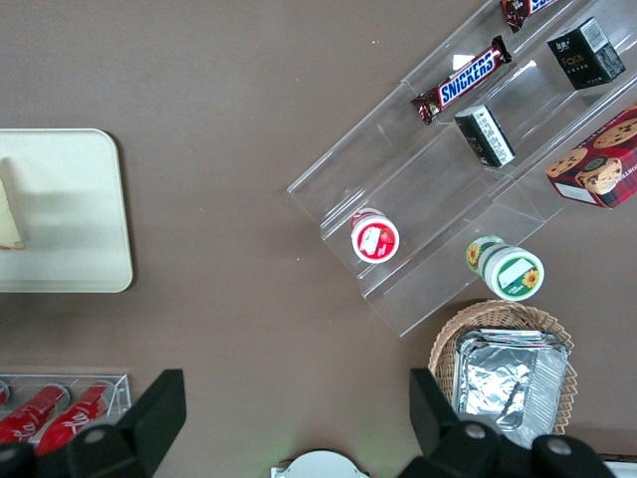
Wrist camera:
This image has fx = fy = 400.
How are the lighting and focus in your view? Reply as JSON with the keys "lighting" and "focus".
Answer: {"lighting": "bright overhead light with some reflections", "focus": "mostly sharp"}
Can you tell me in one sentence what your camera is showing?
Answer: A grey-brown table seen from above holds a pale tray at the left, a clear divided organizer with chocolate bars, small dark boxes and round tubs, a cookie box, a wicker basket with a foil-wrapped item, and red bottles in a clear bin, with black gripper fingers at the bottom.
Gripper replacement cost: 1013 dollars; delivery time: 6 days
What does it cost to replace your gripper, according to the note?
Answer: 1013 dollars
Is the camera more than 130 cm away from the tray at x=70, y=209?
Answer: no
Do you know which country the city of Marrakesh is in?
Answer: Marrakesh is in Morocco.
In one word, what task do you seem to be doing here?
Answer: Sorting
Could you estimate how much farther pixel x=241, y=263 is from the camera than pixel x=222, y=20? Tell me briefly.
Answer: It's 8.5 cm deeper.
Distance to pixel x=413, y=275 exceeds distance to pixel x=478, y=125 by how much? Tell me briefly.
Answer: About 17.0 cm.
